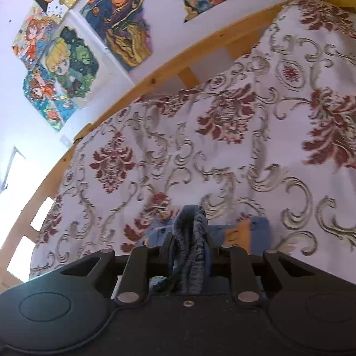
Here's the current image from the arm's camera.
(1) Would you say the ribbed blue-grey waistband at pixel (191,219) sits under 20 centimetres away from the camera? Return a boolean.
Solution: true
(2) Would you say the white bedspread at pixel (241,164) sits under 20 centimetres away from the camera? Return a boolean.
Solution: false
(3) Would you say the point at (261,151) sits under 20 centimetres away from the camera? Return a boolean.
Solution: false
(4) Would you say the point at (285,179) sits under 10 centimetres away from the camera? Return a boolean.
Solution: false
